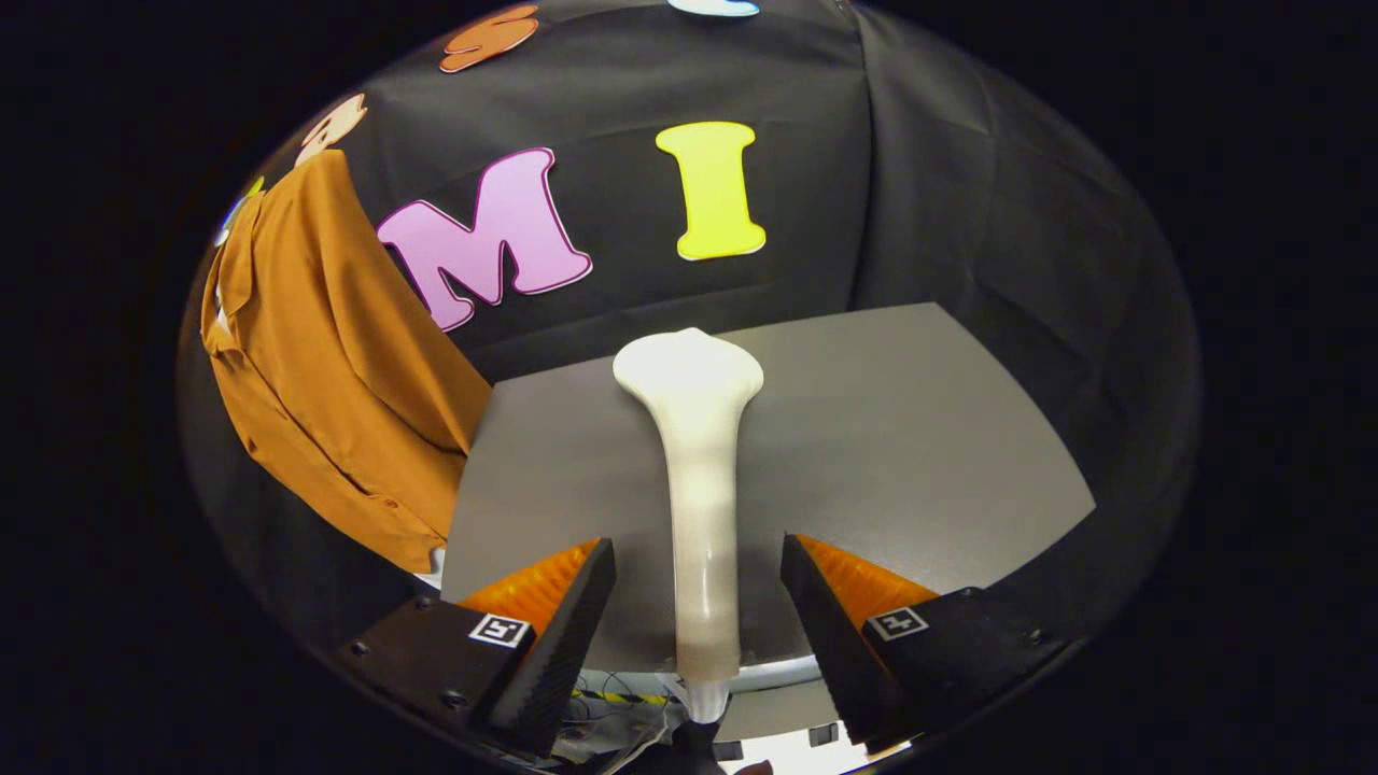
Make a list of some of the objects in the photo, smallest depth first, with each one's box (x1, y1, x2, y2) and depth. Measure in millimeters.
1. yellow letter I: [656, 122, 765, 260], 434 mm
2. pink letter M: [378, 149, 592, 330], 442 mm

